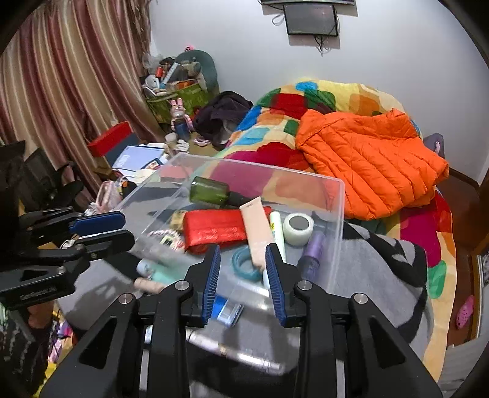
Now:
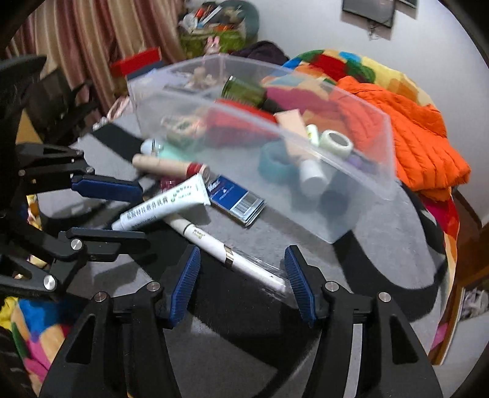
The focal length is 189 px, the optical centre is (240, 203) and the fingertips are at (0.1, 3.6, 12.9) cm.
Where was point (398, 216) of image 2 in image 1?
[367, 274]
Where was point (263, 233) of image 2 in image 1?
[245, 328]
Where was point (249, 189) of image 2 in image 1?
[229, 297]
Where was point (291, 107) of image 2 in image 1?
[254, 193]
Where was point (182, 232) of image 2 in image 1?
[187, 340]
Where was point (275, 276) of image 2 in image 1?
[257, 359]
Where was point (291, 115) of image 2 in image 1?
[255, 206]
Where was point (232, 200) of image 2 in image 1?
[217, 310]
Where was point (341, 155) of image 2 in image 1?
[301, 243]
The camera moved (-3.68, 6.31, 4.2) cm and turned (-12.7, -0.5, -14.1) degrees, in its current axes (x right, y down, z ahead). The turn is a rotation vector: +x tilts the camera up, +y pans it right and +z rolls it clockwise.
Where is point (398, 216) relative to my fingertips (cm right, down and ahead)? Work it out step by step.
Same point in image 1: (367, 274)
Lens distortion: too large to triangulate
Estimated depth: about 15.0 cm
Right of the camera: about 16.9 cm
Down from the camera: about 1.4 cm
From the fingertips = (right, down, depth) - fingertips = (16.9, 1.4, 15.0) - (0.1, 3.6, 12.9) = (16.8, -2.2, 2.1) cm
Between the fingers? no
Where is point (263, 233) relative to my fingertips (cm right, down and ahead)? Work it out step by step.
Same point in image 1: (245, 328)
Lens distortion: too large to triangulate
Estimated depth: about 14.2 cm
Right of the camera = (x - centre x) * depth / focal length = (263 - 240) * 14.2 / 189 = 1.7 cm
Down from the camera = (y - centre y) * depth / focal length = (233 - 203) * 14.2 / 189 = 2.3 cm
From the fingertips = (right, down, depth) - fingertips = (1.7, 2.3, 14.2) - (0.1, 3.6, 12.9) = (1.6, -1.3, 1.3) cm
Between the fingers? no
